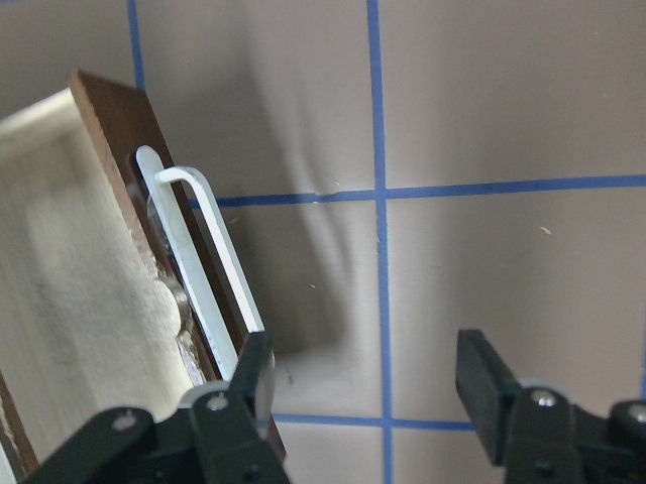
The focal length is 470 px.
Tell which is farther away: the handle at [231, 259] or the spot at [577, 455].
The handle at [231, 259].
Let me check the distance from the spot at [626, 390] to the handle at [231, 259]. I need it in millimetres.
About 383mm.
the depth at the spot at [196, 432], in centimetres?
About 9.8cm.
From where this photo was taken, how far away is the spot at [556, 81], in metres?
About 0.400m.
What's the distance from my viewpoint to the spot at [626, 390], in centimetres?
About 43.7cm.
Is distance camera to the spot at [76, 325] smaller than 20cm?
No.
